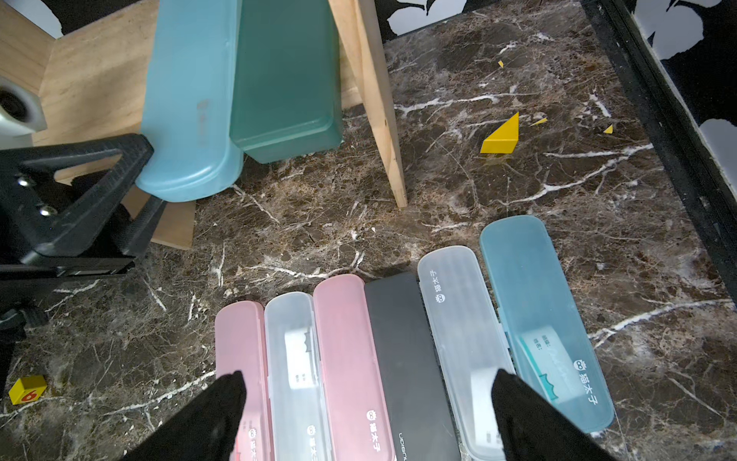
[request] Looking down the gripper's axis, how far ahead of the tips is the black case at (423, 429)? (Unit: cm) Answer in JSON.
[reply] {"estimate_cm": 10.9}
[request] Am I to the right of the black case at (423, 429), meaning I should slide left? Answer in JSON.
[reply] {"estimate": false}
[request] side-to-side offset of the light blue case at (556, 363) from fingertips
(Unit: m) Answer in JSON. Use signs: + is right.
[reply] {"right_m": 0.201}
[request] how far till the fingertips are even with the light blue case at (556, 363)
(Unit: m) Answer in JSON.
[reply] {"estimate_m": 0.127}
